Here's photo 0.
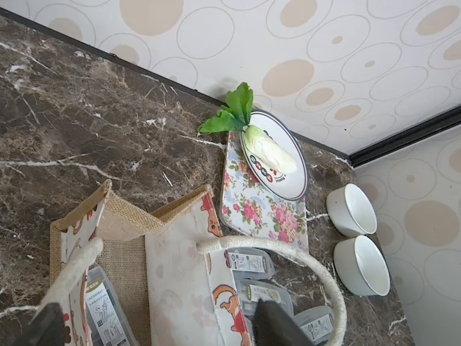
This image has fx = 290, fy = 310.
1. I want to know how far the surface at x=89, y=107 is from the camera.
Approximately 0.404 m.
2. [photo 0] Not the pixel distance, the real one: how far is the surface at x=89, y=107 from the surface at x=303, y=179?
Approximately 0.470 m.
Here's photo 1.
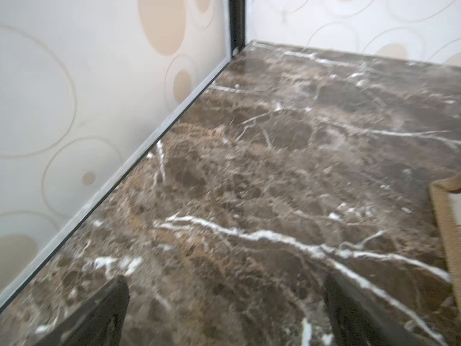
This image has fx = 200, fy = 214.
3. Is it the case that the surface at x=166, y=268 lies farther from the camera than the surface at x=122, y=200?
No.
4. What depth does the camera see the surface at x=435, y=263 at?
Approximately 0.166 m.
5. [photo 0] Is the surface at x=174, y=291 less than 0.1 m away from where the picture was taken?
No.
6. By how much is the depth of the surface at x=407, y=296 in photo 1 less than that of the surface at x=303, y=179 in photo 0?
0.532 m.
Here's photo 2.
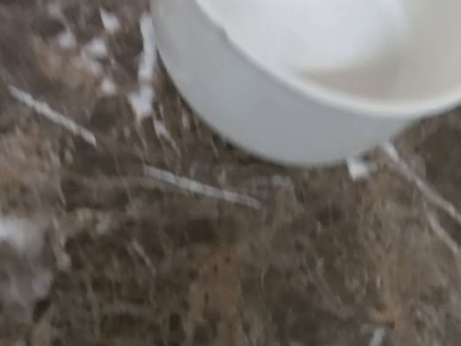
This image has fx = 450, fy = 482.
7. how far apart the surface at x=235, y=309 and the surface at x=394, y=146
Approximately 0.084 m.
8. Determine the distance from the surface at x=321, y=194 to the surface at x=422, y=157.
Approximately 0.046 m.
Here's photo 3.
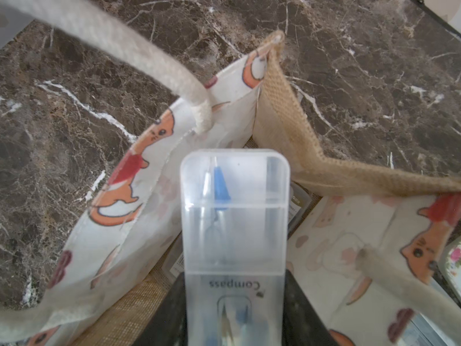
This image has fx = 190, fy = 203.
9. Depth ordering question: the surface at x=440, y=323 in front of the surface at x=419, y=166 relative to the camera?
Yes.
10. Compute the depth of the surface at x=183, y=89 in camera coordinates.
Approximately 0.084 m.
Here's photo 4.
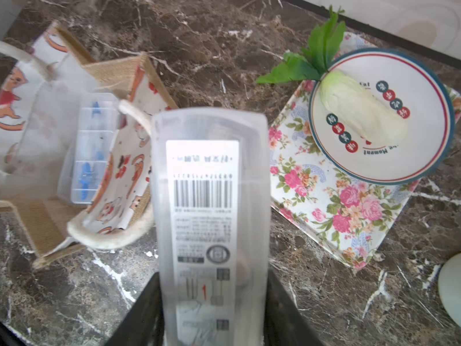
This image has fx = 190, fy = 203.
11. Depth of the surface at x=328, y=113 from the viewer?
Approximately 0.330 m.
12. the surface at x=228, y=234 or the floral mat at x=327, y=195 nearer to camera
The surface at x=228, y=234.
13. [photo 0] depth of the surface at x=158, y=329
Approximately 0.334 m.
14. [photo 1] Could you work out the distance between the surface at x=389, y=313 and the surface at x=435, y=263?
Approximately 0.061 m.
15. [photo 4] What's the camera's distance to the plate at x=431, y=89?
Approximately 0.310 m.
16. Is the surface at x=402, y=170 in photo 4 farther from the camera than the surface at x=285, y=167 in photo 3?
Yes.
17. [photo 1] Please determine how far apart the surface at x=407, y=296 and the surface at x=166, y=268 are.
Approximately 0.191 m.
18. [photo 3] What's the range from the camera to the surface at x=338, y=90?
Approximately 0.250 m.
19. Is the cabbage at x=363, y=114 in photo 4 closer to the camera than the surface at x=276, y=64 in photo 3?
No.
